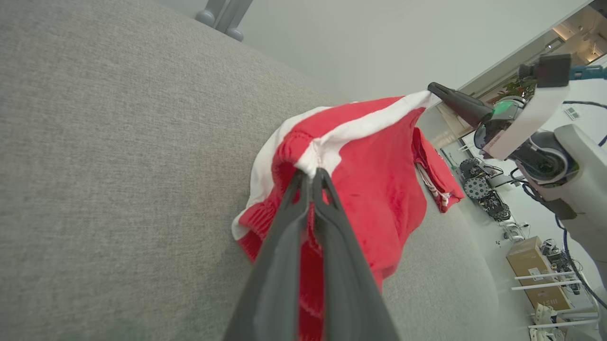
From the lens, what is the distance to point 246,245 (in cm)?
14.5

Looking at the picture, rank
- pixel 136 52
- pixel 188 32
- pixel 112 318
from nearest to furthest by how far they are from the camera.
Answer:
pixel 112 318, pixel 136 52, pixel 188 32

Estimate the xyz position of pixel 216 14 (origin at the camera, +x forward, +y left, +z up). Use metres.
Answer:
(0.517, 0.199, 0.336)

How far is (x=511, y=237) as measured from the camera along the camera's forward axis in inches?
100.00

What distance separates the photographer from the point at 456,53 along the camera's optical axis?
2.642 feet

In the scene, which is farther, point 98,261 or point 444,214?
point 444,214

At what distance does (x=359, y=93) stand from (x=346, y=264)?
34.43 inches

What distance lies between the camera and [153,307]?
4.13 inches

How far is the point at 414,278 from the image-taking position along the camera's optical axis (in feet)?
0.843

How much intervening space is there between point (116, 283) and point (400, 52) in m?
0.859

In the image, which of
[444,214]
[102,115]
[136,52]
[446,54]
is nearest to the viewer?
[102,115]

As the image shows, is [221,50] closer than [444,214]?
Yes

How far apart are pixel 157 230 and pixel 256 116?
0.132 meters

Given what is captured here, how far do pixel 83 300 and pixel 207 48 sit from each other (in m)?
0.223

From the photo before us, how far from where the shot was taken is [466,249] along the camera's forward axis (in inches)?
16.99

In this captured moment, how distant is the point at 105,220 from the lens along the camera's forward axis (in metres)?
0.109

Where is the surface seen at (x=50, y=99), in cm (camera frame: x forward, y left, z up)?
(11.8, 13.7, 3.4)

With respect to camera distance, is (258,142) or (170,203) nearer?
(170,203)

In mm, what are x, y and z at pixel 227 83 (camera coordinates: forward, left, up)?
(218, 72, 75)

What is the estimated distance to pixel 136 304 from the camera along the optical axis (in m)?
0.102

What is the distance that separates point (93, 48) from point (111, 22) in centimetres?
3.8

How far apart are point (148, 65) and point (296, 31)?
0.506m

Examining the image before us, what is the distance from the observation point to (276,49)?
62.3cm
